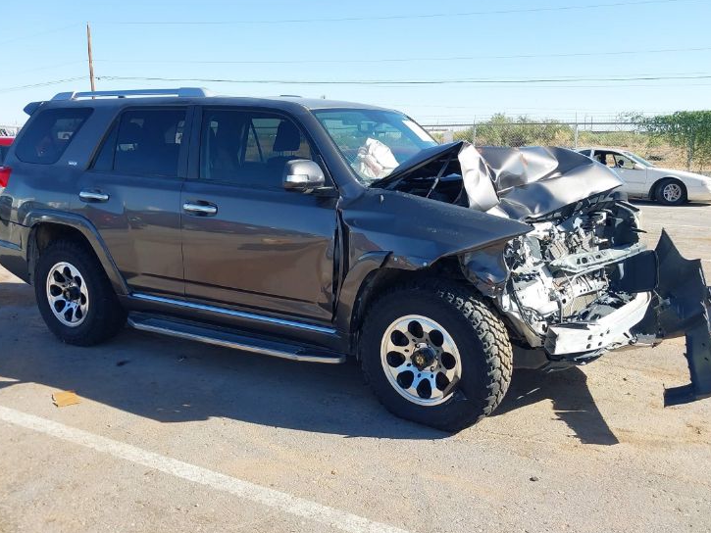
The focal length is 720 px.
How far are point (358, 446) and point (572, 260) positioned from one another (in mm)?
1800

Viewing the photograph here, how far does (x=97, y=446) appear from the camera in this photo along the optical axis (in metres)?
4.18

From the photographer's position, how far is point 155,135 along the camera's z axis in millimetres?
5435

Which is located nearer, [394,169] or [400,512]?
[400,512]

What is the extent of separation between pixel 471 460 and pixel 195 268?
7.80 ft

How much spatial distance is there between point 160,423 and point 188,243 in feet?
4.28

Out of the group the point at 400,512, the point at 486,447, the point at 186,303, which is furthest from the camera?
the point at 186,303

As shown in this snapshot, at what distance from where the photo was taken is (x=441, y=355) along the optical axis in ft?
13.8

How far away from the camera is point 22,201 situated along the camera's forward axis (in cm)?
601

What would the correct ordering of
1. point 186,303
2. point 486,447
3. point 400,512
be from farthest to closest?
point 186,303 > point 486,447 > point 400,512

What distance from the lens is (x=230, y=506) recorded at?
3.51 metres

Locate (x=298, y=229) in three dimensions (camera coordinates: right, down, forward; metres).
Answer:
(-0.36, -0.23, 4.59)

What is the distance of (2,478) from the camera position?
380 centimetres

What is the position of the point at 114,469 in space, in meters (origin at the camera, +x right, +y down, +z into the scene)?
(-1.31, 1.10, 3.89)

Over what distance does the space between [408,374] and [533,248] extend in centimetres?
110

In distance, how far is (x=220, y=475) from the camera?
3.81 metres

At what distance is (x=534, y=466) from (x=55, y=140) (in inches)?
182

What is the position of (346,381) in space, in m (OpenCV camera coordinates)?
(-0.06, 0.83, 5.15)

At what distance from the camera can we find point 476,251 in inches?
159

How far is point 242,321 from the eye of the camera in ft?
16.4

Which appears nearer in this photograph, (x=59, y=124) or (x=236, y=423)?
(x=236, y=423)

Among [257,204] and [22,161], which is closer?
[257,204]

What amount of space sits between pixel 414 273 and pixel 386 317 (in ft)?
1.03
